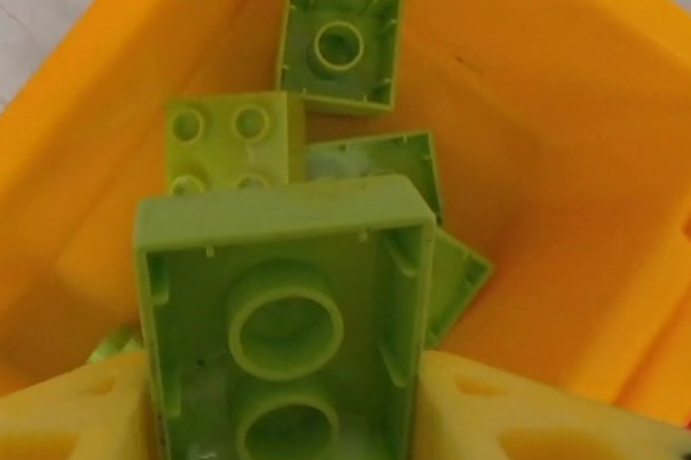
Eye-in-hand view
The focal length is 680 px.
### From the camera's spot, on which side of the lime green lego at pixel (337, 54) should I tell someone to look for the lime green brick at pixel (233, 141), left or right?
left

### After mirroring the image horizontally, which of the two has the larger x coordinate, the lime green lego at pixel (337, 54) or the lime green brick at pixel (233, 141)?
the lime green brick

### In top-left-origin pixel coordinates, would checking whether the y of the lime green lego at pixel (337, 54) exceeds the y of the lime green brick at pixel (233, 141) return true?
no

